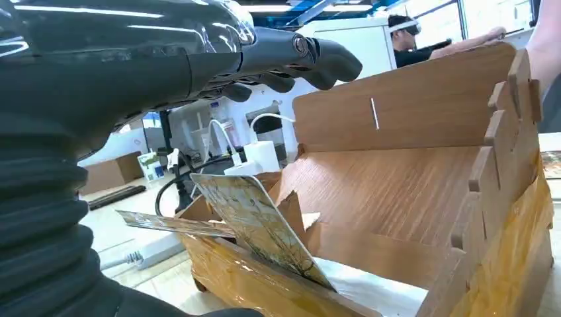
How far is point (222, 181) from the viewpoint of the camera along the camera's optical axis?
9.5 centimetres

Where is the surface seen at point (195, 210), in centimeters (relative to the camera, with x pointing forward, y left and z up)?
(23.8, 7.0, -4.2)

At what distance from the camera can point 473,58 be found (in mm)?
160

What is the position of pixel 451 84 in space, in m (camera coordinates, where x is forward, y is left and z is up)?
(0.172, -0.104, 0.046)

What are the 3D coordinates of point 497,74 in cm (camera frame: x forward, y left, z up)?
(15.4, -11.8, 4.6)

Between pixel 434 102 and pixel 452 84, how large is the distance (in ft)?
0.050

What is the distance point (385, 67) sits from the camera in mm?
539

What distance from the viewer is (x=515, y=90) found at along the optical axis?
135 millimetres

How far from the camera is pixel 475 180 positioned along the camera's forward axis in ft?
0.320

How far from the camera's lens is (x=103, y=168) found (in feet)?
4.664

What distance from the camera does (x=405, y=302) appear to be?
0.098 m

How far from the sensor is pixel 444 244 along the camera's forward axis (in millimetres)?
132

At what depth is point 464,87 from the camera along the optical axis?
0.168 m

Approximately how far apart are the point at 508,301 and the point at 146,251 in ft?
1.081

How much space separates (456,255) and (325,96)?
0.651 feet
